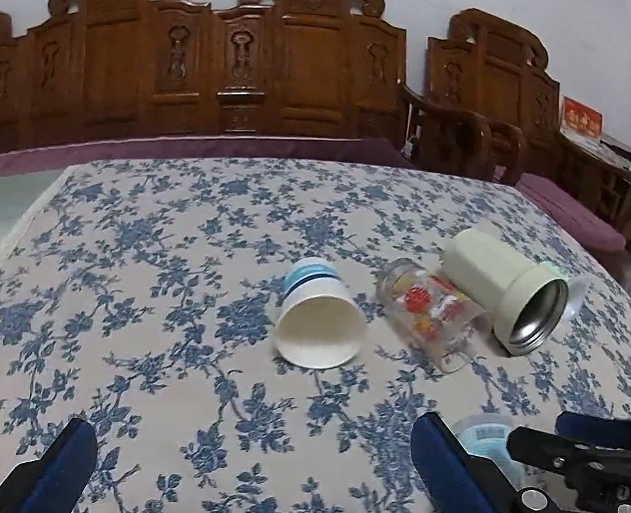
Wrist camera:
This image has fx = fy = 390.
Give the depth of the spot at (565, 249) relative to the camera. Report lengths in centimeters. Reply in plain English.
The camera sees the spot at (565, 249) at a depth of 62.7 centimeters.
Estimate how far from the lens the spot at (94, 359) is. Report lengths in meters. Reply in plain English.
From the lens, the spot at (94, 359) is about 0.275 meters away.
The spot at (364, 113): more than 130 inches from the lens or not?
no
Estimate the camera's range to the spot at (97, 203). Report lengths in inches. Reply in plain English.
The spot at (97, 203) is at a depth of 20.3 inches.
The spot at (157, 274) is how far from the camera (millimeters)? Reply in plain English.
Seen from the camera, the spot at (157, 274) lies at a depth of 387 millimeters.
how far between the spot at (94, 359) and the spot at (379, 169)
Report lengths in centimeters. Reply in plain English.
From the spot at (94, 359) to the spot at (379, 169) it is 63.9 centimeters.
